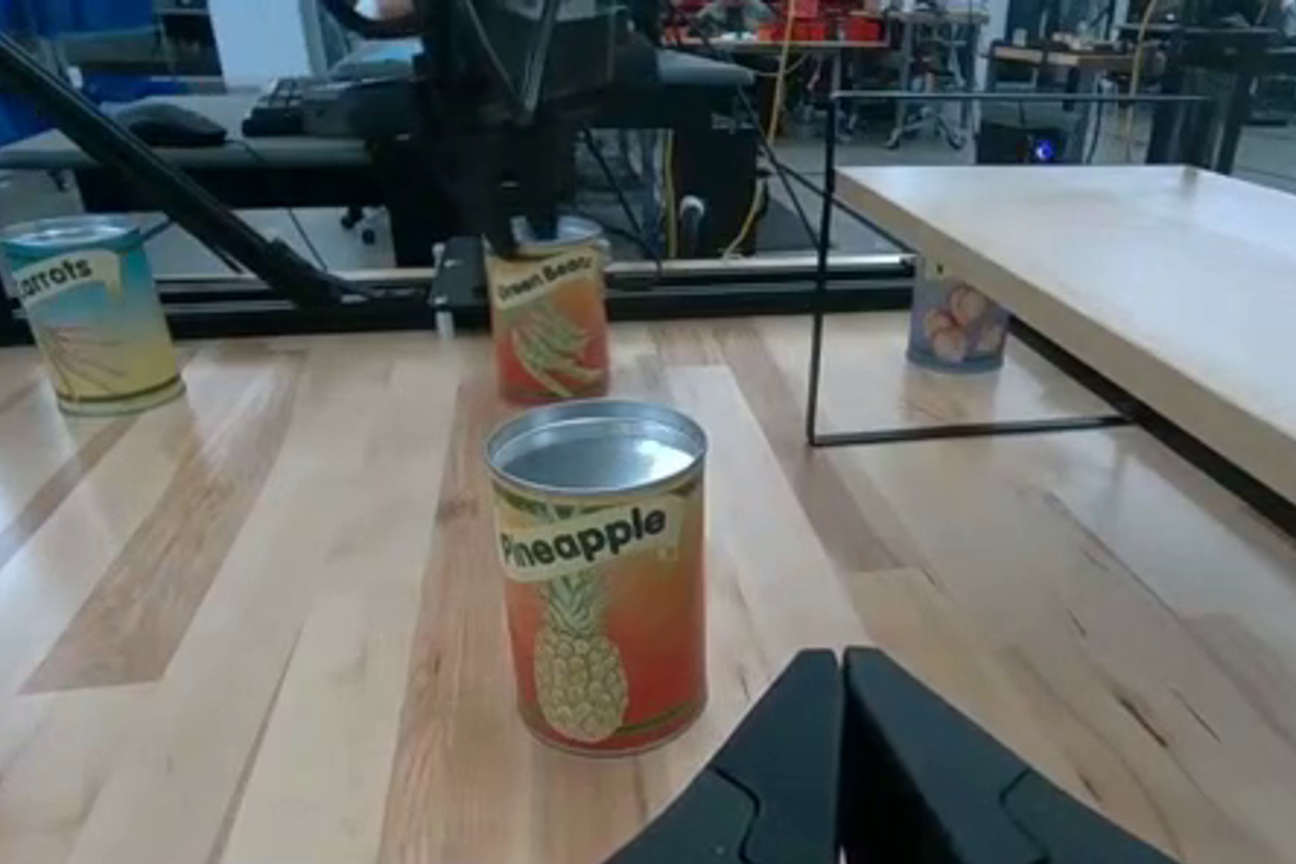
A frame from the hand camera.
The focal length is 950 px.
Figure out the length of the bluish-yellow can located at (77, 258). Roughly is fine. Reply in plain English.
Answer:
Around 11 centimetres, longest side.
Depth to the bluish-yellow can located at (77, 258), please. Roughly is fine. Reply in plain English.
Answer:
It's 52 centimetres away.
